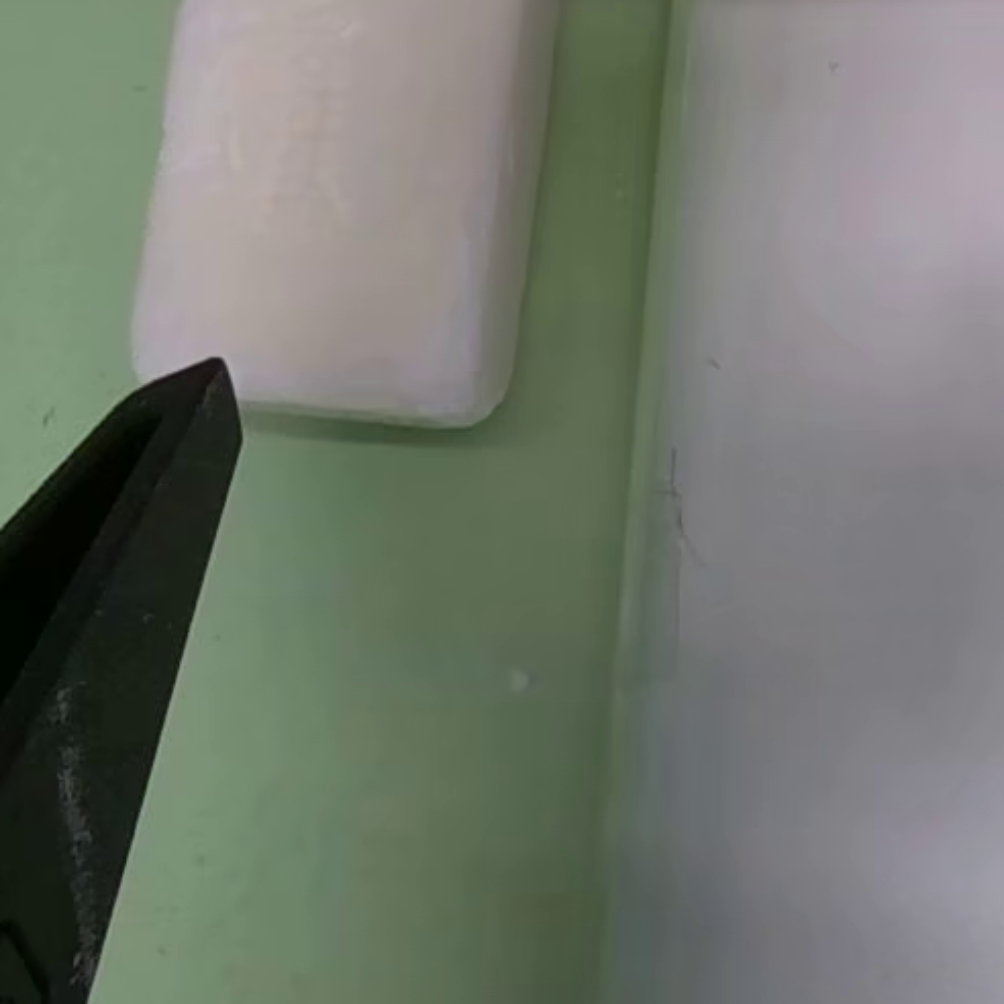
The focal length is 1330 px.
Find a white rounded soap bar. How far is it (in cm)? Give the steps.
Location: (335, 252)
Edge pixels: (164, 118), (536, 169)
Size in the image = sqrt((536 - 164)^2 + (169 - 118)^2) = 375 px
Real size: about 6.0 cm
Depth = focal length * real size / size in the image = 1330 * 6.0 / 375 = 21.3 cm
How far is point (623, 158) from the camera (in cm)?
23.2
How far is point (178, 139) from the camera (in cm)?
21.1
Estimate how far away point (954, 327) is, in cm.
21.6
